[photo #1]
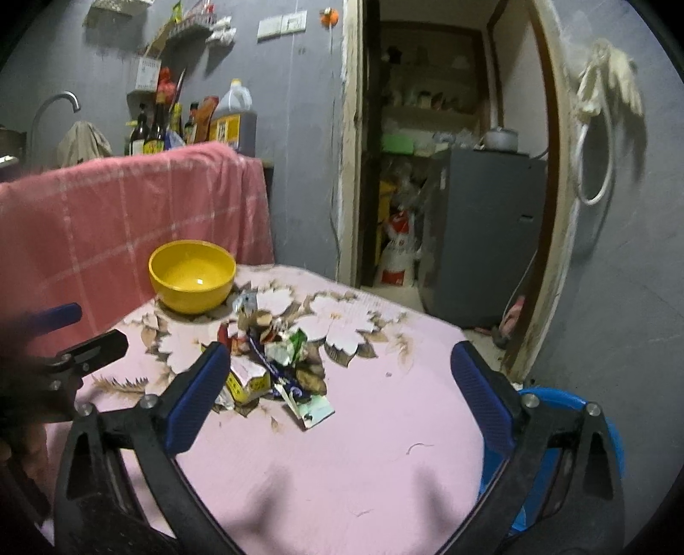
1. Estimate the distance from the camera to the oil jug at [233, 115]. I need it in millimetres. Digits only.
552
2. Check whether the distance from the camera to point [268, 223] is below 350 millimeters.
no
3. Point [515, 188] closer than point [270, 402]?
no
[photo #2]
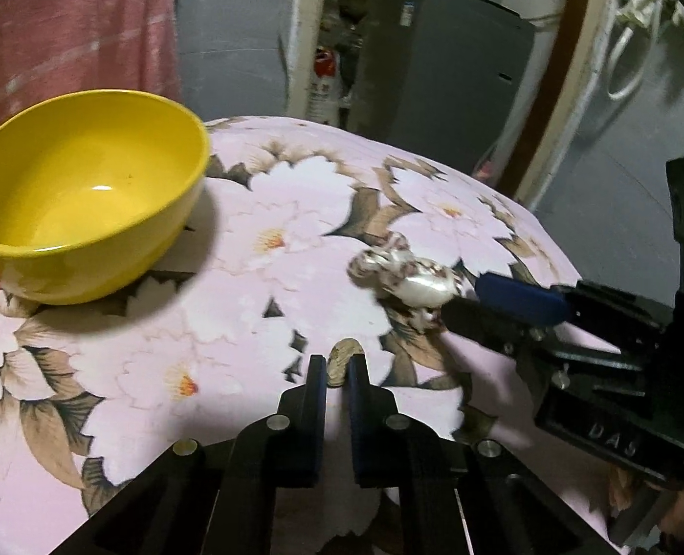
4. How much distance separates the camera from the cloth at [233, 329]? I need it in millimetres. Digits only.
125
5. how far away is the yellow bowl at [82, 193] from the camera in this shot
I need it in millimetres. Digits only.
130
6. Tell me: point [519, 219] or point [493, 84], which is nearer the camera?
point [519, 219]
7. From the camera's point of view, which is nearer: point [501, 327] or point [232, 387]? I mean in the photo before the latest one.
point [232, 387]
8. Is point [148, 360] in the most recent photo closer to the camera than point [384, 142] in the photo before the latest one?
yes
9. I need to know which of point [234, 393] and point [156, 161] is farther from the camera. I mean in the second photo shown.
point [156, 161]
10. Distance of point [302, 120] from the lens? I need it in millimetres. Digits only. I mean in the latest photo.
248
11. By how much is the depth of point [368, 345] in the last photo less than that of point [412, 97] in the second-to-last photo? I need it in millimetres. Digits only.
1447
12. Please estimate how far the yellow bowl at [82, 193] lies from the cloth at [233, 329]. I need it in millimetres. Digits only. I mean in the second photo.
138
